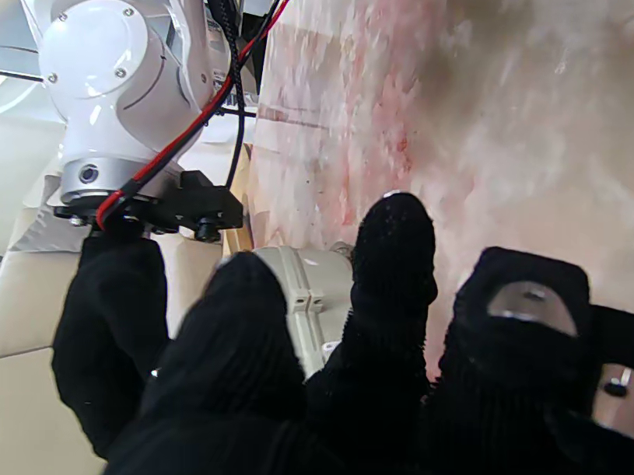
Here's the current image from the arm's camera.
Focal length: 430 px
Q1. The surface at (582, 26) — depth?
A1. 6.3 in.

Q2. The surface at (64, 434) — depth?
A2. 20.3 in.

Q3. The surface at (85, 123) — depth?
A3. 10.3 in.

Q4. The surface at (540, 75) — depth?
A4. 7.0 in.

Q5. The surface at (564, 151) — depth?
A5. 6.4 in.

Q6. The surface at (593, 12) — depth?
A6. 6.2 in.

